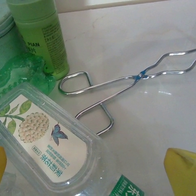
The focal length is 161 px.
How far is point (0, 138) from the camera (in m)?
0.119
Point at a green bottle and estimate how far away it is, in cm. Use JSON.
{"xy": [41, 37], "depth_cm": 18.0}
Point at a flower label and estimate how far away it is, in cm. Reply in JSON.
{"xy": [47, 139], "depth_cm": 11.2}
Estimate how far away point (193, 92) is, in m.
0.196
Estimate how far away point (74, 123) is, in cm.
12.2
